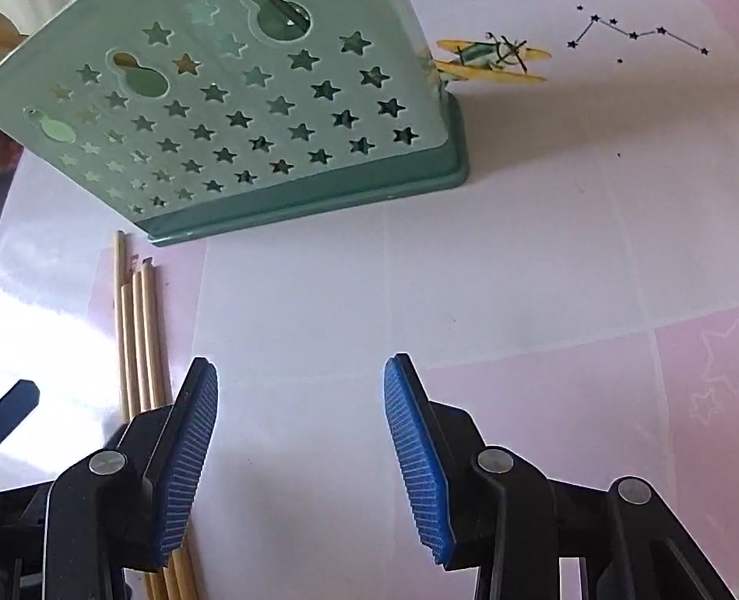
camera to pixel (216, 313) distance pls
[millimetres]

220 mm

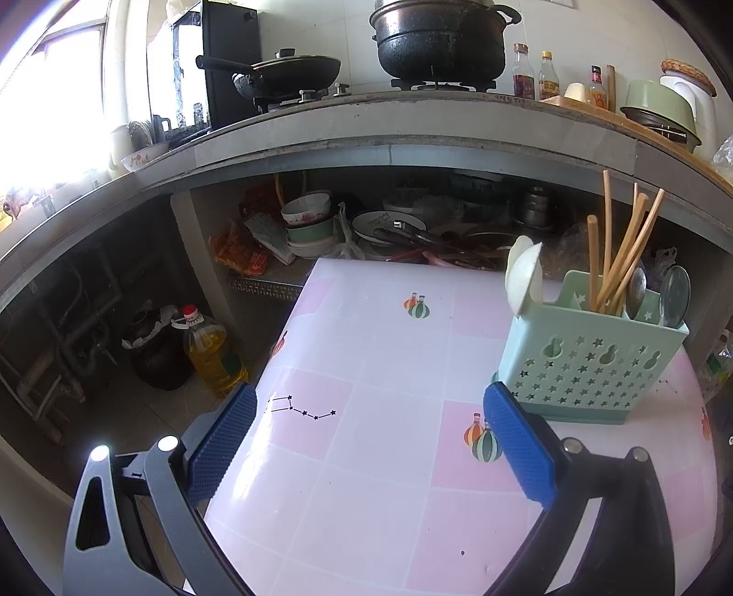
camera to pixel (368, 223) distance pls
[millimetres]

770 mm

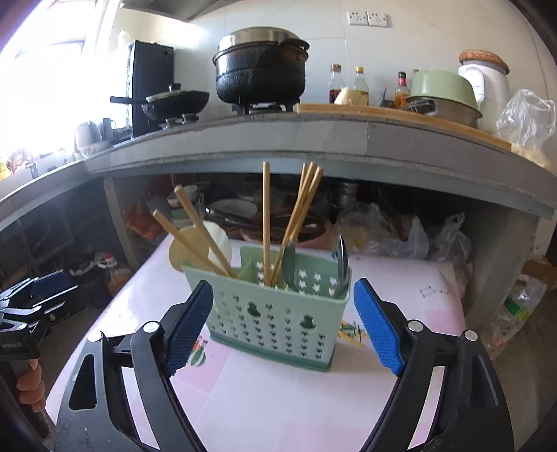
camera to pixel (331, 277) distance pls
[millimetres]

228 mm

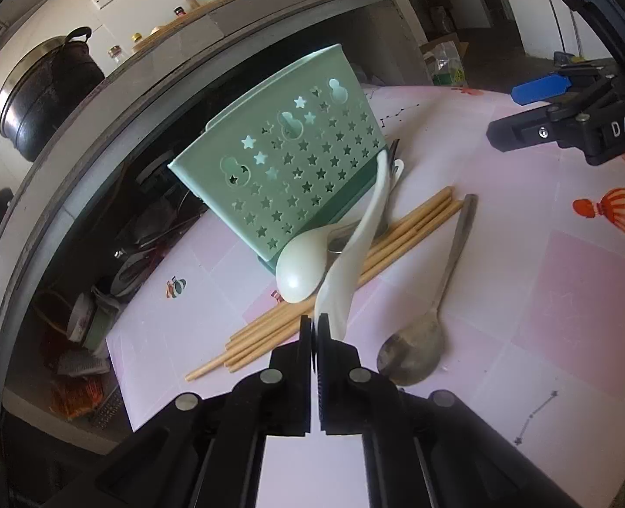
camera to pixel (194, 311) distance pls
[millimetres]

279 mm

